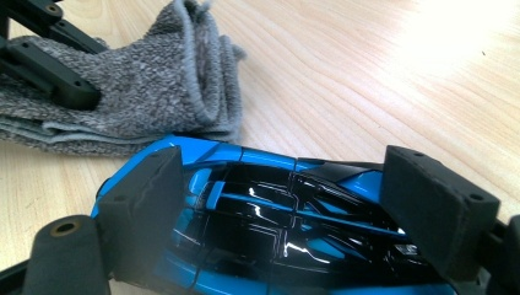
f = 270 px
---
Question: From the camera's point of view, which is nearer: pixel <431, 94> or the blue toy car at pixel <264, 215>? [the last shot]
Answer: the blue toy car at pixel <264, 215>

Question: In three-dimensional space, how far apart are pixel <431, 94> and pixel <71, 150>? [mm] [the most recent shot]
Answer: 219 mm

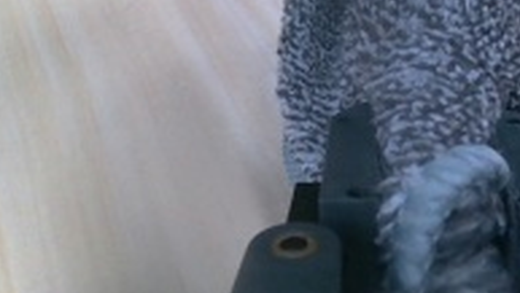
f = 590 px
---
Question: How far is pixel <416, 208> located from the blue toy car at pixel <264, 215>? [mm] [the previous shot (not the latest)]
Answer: 46 mm

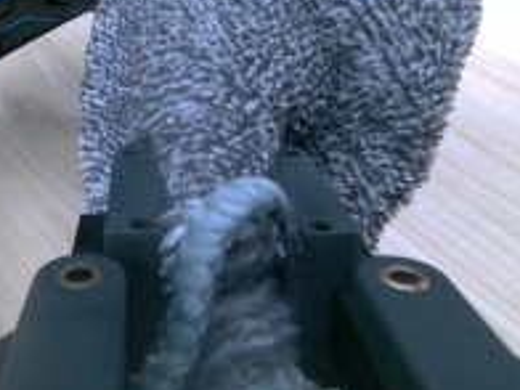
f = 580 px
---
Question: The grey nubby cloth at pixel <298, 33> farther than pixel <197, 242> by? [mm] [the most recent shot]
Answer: 31 mm

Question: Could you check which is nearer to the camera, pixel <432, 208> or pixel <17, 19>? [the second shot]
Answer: pixel <432, 208>

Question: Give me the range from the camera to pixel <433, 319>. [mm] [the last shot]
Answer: 71 mm

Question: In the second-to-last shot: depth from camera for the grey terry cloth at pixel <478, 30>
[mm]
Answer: 90 mm

